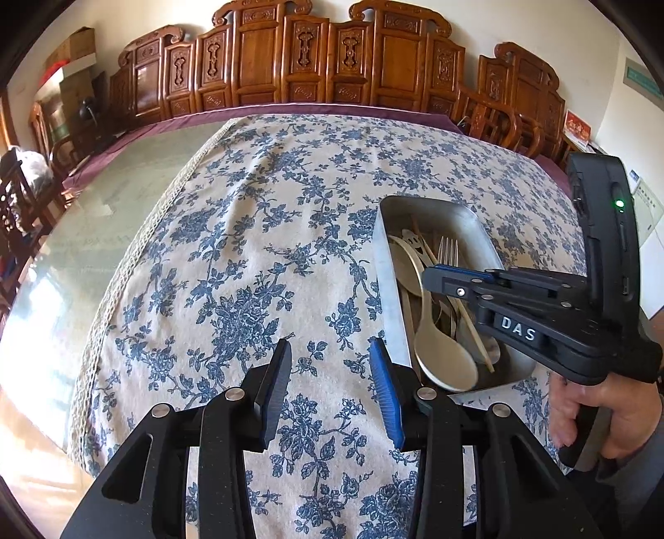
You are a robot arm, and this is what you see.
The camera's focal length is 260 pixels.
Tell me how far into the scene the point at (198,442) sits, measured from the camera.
~6.4 centimetres
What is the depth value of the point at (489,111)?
~71.6 centimetres
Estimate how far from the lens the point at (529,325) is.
~9.4 centimetres
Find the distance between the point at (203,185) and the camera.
~35.4 centimetres
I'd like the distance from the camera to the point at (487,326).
~11.5 centimetres
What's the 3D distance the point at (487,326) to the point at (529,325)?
~2.5 centimetres
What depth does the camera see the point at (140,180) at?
~38.5 centimetres
